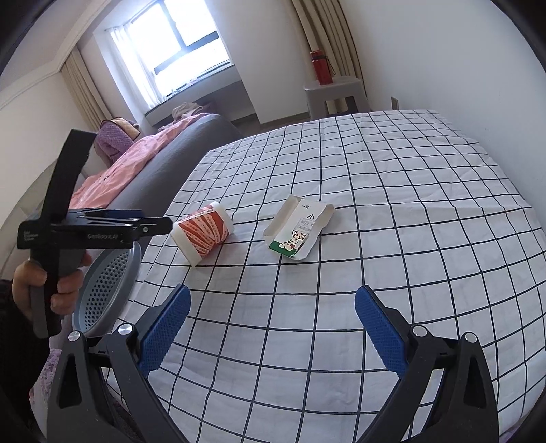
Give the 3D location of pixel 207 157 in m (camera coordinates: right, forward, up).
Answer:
(-0.190, 0.558, 0.205)

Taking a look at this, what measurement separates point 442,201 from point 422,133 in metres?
0.227

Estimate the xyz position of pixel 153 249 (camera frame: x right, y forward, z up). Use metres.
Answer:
(-0.225, 0.348, -0.040)

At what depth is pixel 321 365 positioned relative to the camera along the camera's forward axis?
0.150 metres

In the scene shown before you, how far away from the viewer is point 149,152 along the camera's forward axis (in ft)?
2.541

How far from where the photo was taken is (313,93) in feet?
2.648

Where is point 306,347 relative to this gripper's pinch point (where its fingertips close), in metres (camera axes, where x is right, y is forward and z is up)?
(0.029, 0.038, -0.072)

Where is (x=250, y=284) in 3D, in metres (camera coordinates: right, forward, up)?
(-0.027, 0.238, -0.065)

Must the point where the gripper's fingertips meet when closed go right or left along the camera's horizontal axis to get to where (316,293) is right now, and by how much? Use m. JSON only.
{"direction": "right", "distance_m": 0.043}

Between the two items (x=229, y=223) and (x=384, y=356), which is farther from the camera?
(x=229, y=223)

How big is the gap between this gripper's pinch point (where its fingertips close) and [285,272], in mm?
107

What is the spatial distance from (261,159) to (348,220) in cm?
28.2

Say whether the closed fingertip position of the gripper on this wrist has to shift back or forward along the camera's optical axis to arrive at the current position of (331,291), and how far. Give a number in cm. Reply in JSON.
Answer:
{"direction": "forward", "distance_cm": 7.0}

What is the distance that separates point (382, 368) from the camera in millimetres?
128

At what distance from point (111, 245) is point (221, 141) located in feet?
3.538

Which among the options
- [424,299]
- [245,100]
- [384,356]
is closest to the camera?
[384,356]

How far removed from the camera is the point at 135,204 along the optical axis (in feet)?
1.926

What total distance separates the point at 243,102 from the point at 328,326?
2569 millimetres

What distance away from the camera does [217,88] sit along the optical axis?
6.037 ft

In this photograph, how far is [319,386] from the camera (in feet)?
0.449

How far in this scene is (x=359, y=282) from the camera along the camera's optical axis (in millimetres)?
194

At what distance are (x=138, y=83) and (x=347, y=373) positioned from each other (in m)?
3.209

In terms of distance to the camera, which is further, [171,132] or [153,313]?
[171,132]

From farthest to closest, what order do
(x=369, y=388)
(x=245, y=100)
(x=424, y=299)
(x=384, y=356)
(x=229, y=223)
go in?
(x=245, y=100), (x=229, y=223), (x=424, y=299), (x=369, y=388), (x=384, y=356)

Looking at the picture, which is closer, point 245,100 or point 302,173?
point 302,173

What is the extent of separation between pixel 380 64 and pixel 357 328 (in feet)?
4.596

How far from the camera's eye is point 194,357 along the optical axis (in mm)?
190
